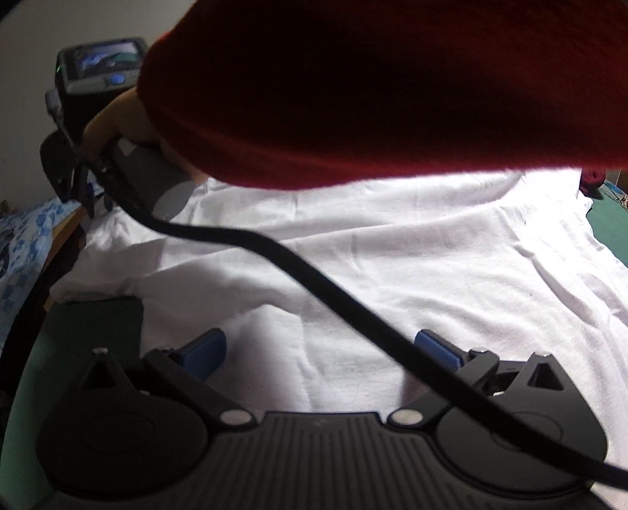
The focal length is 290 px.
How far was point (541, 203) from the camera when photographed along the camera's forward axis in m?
0.27

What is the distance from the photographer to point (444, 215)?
23.0 centimetres

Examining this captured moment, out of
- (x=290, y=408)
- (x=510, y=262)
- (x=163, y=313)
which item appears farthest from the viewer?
(x=510, y=262)

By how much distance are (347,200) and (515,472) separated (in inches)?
8.81

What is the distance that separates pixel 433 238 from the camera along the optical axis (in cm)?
20.9

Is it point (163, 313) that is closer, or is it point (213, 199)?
point (163, 313)

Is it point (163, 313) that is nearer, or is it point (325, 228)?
point (163, 313)

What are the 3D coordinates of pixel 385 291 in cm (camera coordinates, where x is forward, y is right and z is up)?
(17.5, 3.8, -1.7)

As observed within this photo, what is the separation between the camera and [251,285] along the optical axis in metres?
0.17

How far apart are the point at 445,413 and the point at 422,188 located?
239mm

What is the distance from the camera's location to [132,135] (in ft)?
0.46

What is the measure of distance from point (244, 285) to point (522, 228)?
9.59 inches

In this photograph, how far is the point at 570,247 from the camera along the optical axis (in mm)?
208

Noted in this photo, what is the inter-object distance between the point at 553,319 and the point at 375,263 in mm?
133

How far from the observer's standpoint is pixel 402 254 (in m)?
0.20

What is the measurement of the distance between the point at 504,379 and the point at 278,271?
0.455 feet

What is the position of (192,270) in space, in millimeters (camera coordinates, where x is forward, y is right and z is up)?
(185, -88, -5)

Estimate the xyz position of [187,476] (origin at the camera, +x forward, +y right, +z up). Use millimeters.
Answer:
(41, -26, -41)

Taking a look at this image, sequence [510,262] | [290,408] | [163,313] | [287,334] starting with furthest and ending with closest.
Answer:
[510,262]
[163,313]
[287,334]
[290,408]

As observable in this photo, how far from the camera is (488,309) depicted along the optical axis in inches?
6.41

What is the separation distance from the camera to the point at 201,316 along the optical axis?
164 mm

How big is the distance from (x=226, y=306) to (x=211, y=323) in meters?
0.01

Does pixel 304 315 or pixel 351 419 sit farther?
pixel 304 315
